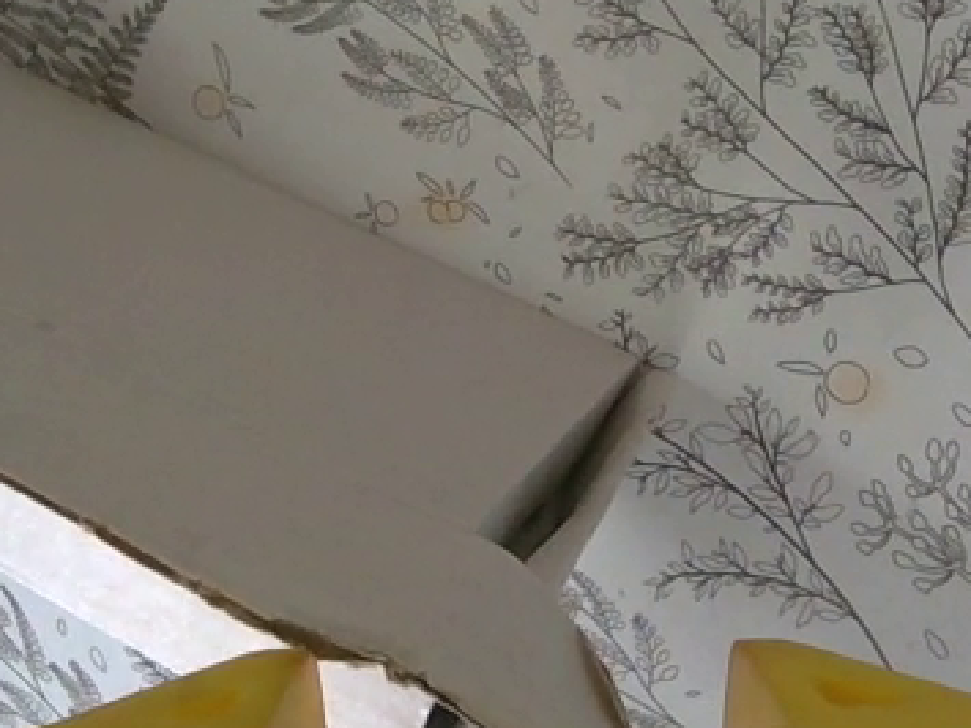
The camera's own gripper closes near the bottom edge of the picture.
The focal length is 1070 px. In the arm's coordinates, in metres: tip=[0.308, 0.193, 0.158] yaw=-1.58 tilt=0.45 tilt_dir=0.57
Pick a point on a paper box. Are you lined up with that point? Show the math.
Paper box: pixel (209, 411)
Spot straight below the gripper: (682, 403)
Gap right in the image ~ -0.051 m
Gap up in the image ~ 0.017 m
Image right, in the arm's axes = (cos(yaw), sin(yaw)) = (cos(-1.58), sin(-1.58)) = (-0.009, -1.000)
Image up, in the arm's axes = (-sin(yaw), cos(yaw)) = (1.000, -0.009)
Move = gap right * image right + gap up * image up = -0.051 * (-0.009, -1.000) + 0.017 * (1.000, -0.009) = (0.017, 0.051) m
Target = tip + move = (0.308, 0.193) + (0.017, 0.051) = (0.325, 0.244) m
Distance to move = sqrt(0.017**2 + 0.051**2) = 0.054 m
Lined up (within 0.02 m)? 0.054 >= 0.02, so no
